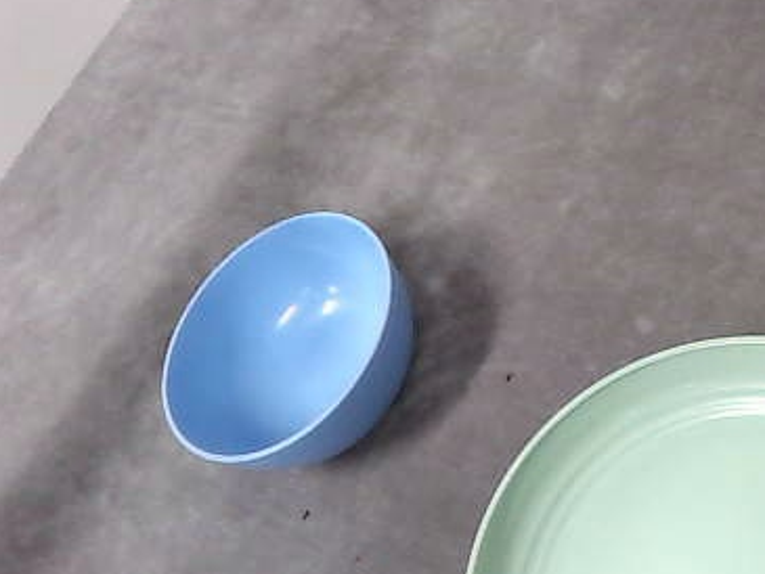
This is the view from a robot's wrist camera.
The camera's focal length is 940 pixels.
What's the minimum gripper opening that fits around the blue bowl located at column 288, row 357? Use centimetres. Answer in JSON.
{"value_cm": 13.1}
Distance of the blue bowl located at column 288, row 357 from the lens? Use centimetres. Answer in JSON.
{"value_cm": 50.6}
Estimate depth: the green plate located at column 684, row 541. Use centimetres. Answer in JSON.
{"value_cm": 36.3}
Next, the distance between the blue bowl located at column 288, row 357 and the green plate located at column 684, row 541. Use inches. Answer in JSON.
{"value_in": 9.7}
